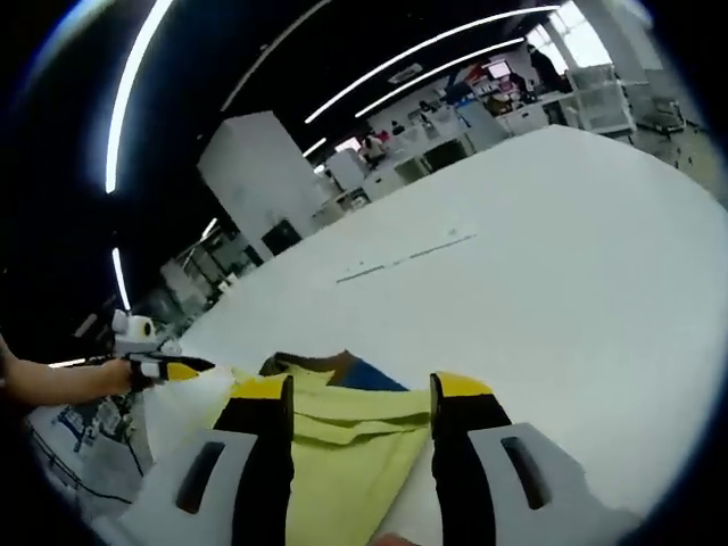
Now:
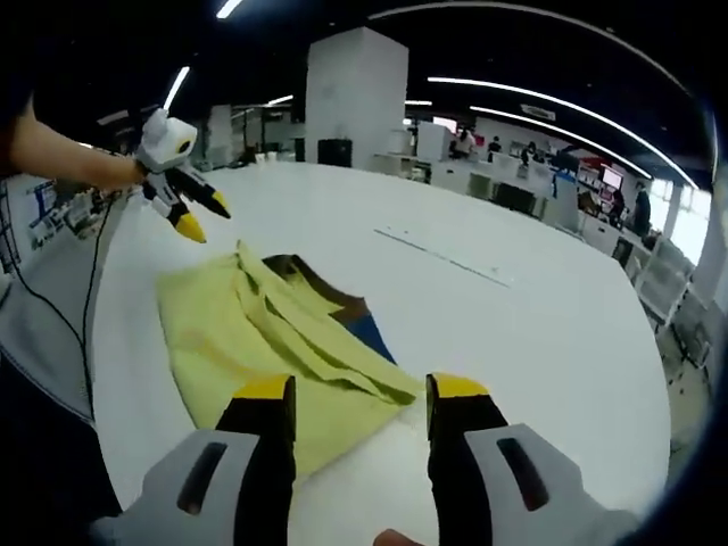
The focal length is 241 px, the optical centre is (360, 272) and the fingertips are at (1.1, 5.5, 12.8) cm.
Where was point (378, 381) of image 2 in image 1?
[392, 418]
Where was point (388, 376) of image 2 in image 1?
[399, 408]
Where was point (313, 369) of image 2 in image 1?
[332, 441]
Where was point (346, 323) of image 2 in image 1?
[343, 382]
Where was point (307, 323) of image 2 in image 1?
[312, 404]
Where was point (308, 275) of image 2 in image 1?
[299, 362]
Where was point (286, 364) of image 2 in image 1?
[306, 448]
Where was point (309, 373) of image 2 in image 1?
[331, 446]
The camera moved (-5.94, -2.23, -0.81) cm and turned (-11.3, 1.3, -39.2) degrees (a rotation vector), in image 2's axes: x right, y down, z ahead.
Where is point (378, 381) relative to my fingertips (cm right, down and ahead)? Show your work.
In image 1: (392, 418)
Lens distortion: too large to triangulate
Depth by eye ≈ 18.0 cm
Right of the camera ≈ 1.4 cm
Down from the camera ≈ 8.8 cm
From the fingertips = (right, down, depth) - fingertips = (1.4, 8.8, 18.0) - (1.1, 5.5, 12.8) = (0.3, 3.3, 5.2) cm
Would closing now pinch that exact spot? no
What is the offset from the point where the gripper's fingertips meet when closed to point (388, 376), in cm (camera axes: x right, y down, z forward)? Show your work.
In image 1: (399, 408)
Lens distortion: too large to triangulate
Depth by eye ≈ 18.7 cm
Right of the camera ≈ 2.3 cm
Down from the camera ≈ 8.7 cm
From the fingertips = (right, down, depth) - fingertips = (2.3, 8.7, 18.7) - (1.1, 5.5, 12.8) = (1.2, 3.2, 5.9) cm
Would closing now pinch that exact spot? no
